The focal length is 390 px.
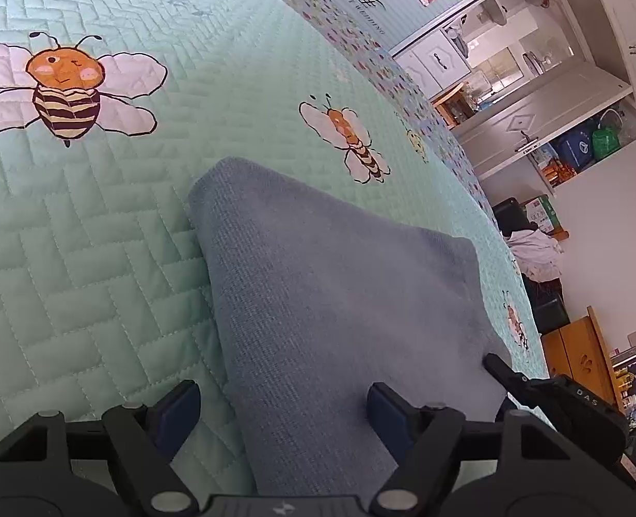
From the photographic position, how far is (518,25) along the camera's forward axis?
244.6 cm

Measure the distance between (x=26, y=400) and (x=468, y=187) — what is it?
120.4cm

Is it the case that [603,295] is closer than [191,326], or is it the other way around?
[191,326]

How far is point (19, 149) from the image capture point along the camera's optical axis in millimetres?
127

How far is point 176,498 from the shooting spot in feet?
0.181

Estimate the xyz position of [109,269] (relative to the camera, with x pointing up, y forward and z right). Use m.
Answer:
(-0.003, 0.140, -0.084)

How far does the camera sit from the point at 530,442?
0.257 ft

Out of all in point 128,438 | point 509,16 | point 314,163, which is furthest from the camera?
point 509,16

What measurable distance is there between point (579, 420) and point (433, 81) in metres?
2.476

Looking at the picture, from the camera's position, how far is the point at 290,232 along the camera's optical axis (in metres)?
0.182

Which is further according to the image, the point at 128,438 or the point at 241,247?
the point at 241,247

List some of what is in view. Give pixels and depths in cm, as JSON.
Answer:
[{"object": "cloth", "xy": [331, 307], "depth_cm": 17.2}, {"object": "quilt", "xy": [31, 266], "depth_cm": 11.3}, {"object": "doorway", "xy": [542, 100], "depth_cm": 258.9}]

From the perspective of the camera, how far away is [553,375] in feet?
4.403

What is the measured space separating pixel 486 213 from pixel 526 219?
0.940 metres

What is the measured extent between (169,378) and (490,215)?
1244mm

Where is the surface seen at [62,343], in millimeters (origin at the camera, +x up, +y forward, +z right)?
(-28, 110, -89)

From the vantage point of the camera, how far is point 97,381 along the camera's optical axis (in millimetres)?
114

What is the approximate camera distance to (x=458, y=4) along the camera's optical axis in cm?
184.7
